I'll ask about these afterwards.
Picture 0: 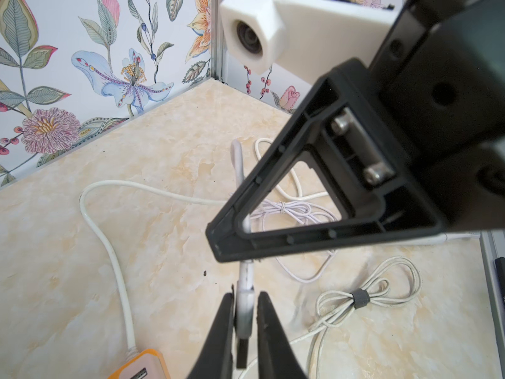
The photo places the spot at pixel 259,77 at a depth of 64 centimetres.
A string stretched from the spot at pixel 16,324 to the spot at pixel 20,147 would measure 27 centimetres.
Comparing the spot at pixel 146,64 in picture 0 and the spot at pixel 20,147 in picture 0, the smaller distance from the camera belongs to the spot at pixel 20,147 in picture 0.
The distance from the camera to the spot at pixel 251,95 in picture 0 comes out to 69 centimetres.
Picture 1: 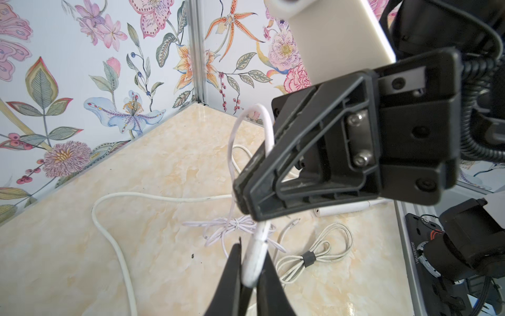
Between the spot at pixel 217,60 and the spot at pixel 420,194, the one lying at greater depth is the spot at pixel 217,60.
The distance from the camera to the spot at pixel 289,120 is 9 centimetres.
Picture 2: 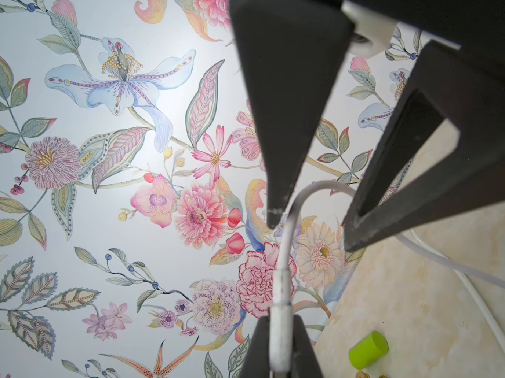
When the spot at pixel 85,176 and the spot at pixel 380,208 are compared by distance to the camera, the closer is the spot at pixel 380,208.
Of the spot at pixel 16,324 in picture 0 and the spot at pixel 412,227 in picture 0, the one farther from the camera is the spot at pixel 16,324 in picture 0.
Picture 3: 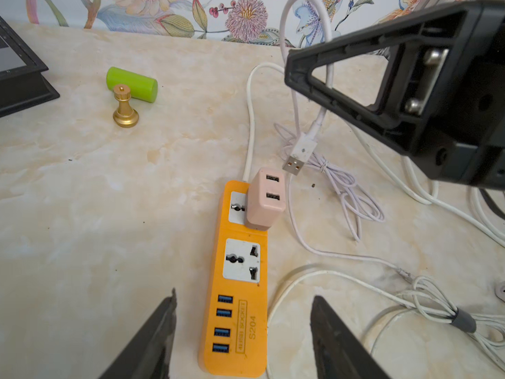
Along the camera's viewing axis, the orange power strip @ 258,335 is 19 centimetres out.
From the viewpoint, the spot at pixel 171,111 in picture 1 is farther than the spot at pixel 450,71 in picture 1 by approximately 59 centimetres.
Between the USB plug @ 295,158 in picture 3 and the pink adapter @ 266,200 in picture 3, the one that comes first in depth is the USB plug.
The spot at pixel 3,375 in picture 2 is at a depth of 56 centimetres.
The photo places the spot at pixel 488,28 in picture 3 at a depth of 9 centimetres.
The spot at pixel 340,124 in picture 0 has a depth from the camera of 8 centimetres.
